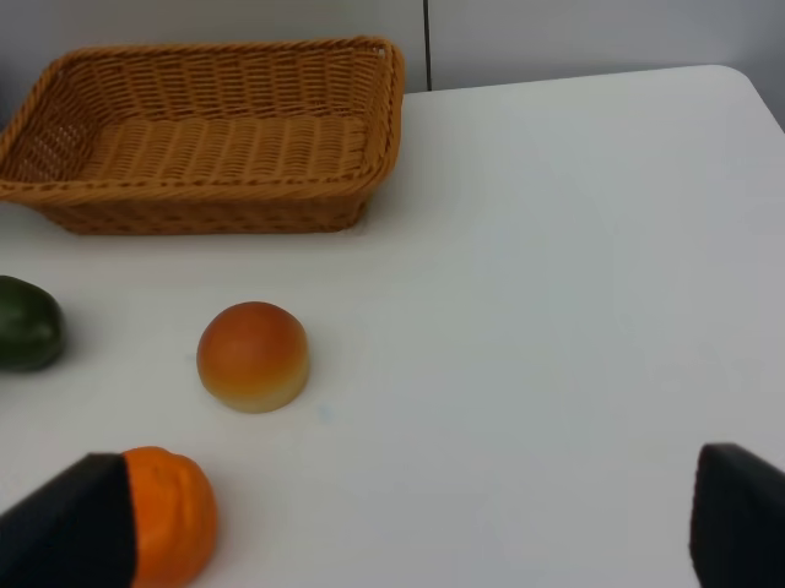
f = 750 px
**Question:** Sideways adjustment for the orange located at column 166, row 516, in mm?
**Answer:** 102mm to the left

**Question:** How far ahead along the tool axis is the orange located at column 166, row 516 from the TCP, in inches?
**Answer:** 7.2in

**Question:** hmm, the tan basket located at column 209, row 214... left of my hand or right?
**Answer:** left

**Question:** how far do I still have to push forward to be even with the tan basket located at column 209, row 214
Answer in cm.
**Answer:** 42.3cm

